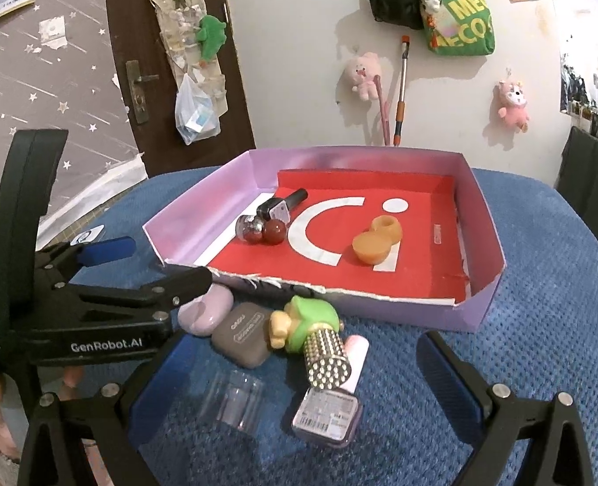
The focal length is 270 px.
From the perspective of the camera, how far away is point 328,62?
1.139m

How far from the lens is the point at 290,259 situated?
27.6 centimetres

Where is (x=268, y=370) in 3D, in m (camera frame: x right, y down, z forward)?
(-0.023, 0.091, 0.176)

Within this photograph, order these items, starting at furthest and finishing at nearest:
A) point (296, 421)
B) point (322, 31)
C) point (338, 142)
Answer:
point (338, 142) > point (322, 31) > point (296, 421)

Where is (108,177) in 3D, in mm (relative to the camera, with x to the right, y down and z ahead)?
(-599, -214, 677)

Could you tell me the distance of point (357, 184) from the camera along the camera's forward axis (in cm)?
36.4

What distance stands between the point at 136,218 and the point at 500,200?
63.5 centimetres

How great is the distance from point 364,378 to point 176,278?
135 mm

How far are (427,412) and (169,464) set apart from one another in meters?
0.173

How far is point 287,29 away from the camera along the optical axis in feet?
3.525

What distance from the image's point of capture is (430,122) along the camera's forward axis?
1.139 meters

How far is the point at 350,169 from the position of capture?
360 mm

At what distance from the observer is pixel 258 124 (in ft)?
4.904

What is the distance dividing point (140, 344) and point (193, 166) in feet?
3.805

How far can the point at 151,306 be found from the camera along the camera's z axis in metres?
0.118

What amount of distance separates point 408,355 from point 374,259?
0.323ft

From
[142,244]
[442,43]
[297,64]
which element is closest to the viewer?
[142,244]

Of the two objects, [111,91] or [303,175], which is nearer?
[303,175]

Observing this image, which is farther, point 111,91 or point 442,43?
point 442,43

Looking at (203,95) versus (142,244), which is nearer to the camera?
(142,244)

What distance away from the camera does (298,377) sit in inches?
6.64

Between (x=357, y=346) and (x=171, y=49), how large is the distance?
1.219 metres

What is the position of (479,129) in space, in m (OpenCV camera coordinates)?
(0.901, -0.585, 1.042)
